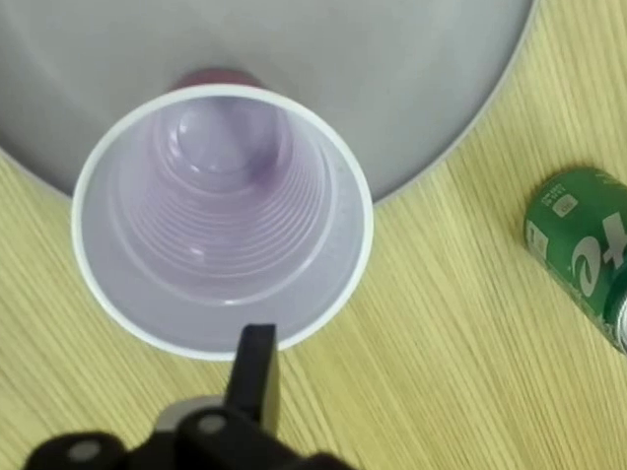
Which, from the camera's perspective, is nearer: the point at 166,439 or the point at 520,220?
the point at 166,439

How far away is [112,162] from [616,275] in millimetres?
198

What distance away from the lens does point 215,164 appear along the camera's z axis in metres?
0.337

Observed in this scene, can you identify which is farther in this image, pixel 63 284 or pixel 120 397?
pixel 120 397

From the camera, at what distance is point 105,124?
1.068 ft

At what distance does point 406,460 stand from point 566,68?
0.242 m

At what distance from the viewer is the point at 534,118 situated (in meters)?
0.355

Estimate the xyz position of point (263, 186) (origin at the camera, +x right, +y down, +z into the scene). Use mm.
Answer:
(-23, -22, 336)

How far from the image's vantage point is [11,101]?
1.026 ft

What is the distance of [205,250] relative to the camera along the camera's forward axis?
29.4 centimetres

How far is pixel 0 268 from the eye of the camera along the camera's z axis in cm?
34.8

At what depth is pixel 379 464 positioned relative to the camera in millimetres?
428

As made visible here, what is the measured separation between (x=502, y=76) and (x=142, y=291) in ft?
0.616

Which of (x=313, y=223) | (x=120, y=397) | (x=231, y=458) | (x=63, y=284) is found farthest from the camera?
(x=120, y=397)

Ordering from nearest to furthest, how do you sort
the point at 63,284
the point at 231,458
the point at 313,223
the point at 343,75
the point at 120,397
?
the point at 231,458 → the point at 313,223 → the point at 343,75 → the point at 63,284 → the point at 120,397

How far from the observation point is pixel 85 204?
8.65 inches

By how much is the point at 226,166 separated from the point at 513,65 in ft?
0.472

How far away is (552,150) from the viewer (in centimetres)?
36.3

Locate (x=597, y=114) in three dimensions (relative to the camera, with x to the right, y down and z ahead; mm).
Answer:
(142, -60, 358)

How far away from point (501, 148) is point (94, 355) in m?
0.233

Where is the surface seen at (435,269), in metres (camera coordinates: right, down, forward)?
(0.065, 0.018, 0.380)

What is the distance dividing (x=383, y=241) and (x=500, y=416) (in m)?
0.143

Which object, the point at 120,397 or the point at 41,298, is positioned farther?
the point at 120,397
